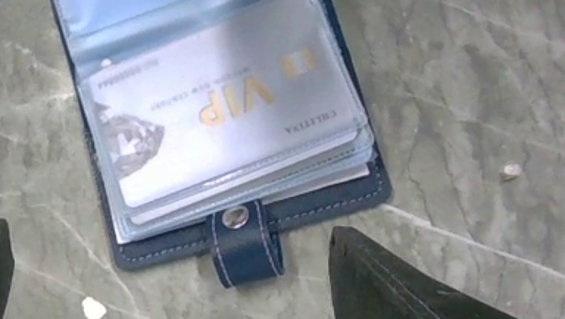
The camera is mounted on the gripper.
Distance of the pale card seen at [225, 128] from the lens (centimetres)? ~22.6 centimetres
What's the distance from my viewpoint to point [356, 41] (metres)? ~0.241 metres
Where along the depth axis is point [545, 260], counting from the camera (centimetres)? ~23.1 centimetres
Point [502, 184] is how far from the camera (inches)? ~9.2 inches
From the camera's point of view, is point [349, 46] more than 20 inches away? no
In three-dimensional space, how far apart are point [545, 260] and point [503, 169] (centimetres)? ~3.4 centimetres
